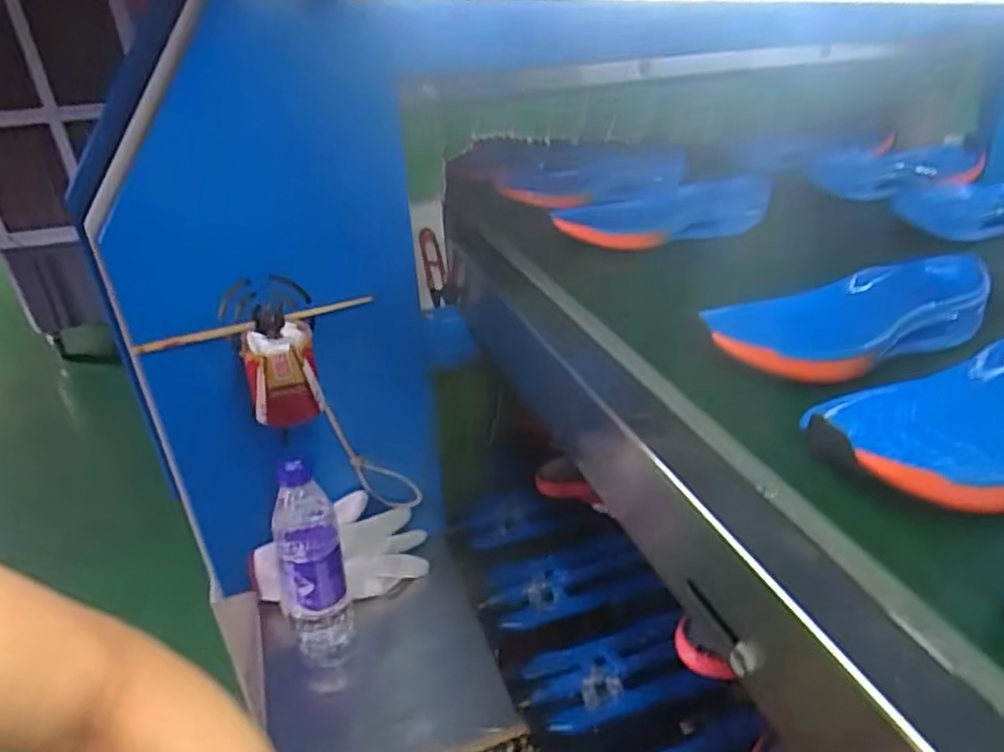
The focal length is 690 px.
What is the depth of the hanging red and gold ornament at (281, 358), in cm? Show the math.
Edges: (270, 304), (287, 428)
Physical size ≈ 12.4 cm
Apparent size = √((287 − 270)² + (428 − 304)²) = 125 px
Depth = focal length × physical size / apparent size = 690 × 12.4 / 125 = 68.4 cm
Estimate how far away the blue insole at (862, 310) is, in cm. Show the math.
Edges: (718, 349), (991, 278)
Physical size ≈ 20.3 cm
Apparent size = √((991 − 718)² + (349 − 278)²) = 282 px
Depth = focal length × physical size / apparent size = 690 × 20.3 / 282 = 49.7 cm
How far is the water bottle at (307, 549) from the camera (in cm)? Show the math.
Edges: (292, 458), (326, 663)
Physical size ≈ 21.7 cm
Apparent size = √((326 − 292)² + (663 − 458)²) = 208 px
Depth = focal length × physical size / apparent size = 690 × 21.7 / 208 = 72.0 cm
